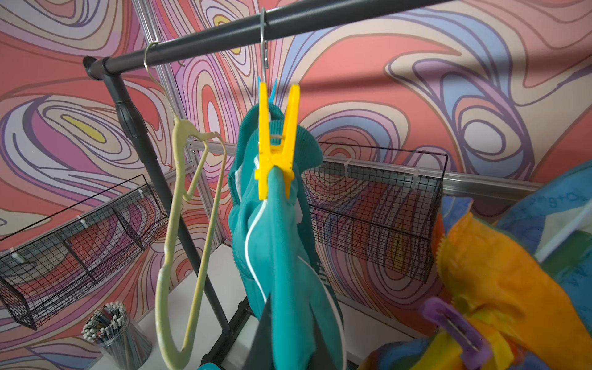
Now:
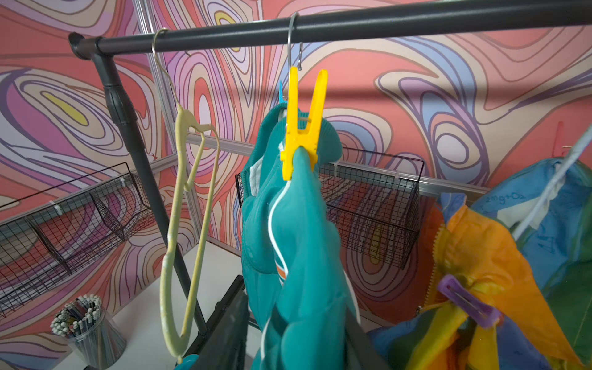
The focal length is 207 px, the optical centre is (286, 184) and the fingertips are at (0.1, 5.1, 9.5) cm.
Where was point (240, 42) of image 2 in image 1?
[221, 46]
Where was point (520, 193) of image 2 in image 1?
[580, 194]
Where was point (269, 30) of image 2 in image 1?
[244, 29]
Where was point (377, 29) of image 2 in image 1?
[360, 9]
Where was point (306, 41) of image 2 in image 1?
[288, 35]
